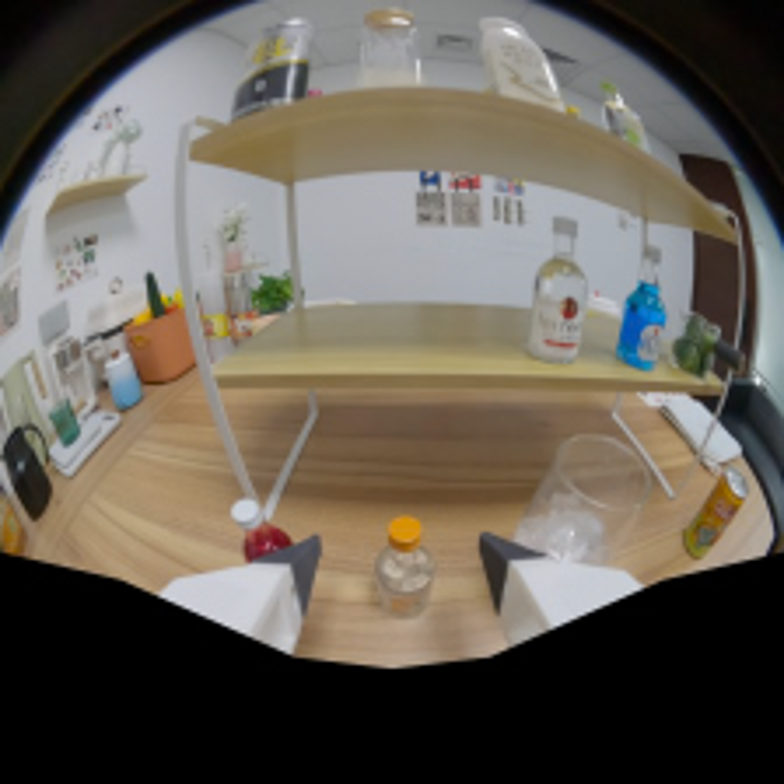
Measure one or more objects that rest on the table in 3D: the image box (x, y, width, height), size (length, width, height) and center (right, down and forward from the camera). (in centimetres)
- clear bottle with orange cap: [374, 514, 60, 102], [3.5, 2.9, 9.8], [0.8, 12.0, 16.7] cm

